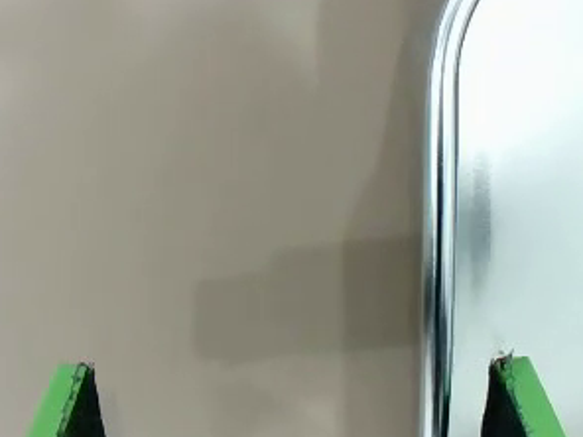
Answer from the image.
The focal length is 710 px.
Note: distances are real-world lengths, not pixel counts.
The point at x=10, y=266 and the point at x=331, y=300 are 3.1 inches apart.
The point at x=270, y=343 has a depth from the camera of 7.0 inches.
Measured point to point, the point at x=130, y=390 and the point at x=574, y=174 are 4.9 inches apart.
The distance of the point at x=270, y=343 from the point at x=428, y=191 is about 2.2 inches.
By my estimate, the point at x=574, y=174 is 6.4 inches from the camera.
